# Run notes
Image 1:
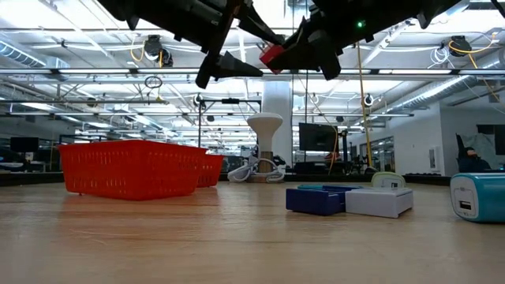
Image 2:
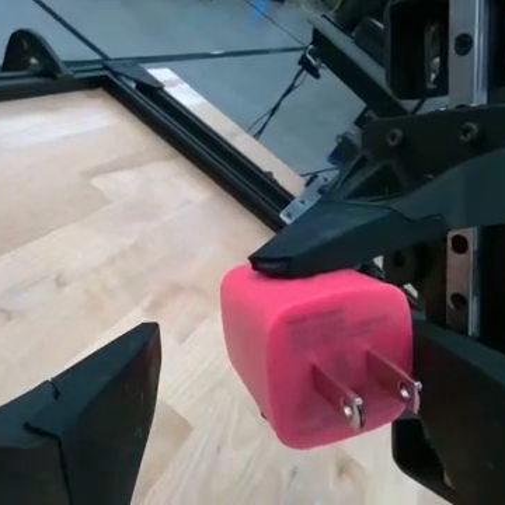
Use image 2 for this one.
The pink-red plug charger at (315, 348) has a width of 4.2 centimetres.
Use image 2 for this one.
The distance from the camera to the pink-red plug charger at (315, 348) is 9.6 centimetres.
